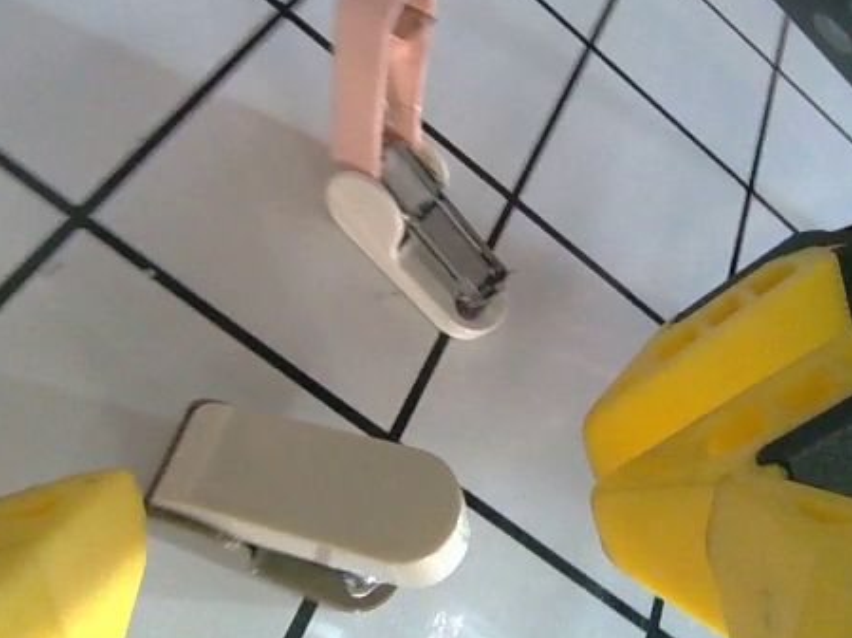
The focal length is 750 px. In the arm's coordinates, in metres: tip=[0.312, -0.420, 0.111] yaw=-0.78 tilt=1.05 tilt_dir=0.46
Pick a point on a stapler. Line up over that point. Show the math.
Stapler: at (346, 517)
Spot straight below the gripper: (207, 570)
Error right in the image ≈ 0.013 m
Error up in the image ≈ 0.007 m
Image right, in the arm's axes = (cos(yaw), sin(yaw)) = (cos(-0.78), sin(-0.78)) = (0.711, -0.703)
Image up, in the arm's axes = (-sin(yaw), cos(yaw)) = (0.703, 0.711)
Move = error right * image right + error up * image up = 0.013 * (0.711, -0.703) + 0.007 * (0.703, 0.711) = (0.014, -0.004) m
Goal = tip + move = (0.312, -0.420) + (0.014, -0.004) = (0.326, -0.424) m
Length of the move = sqrt(0.014^2 + (-0.004)^2) = 0.015 m
Lined up before moving (within 0.02 m)? 0.015 < 0.02, so yes
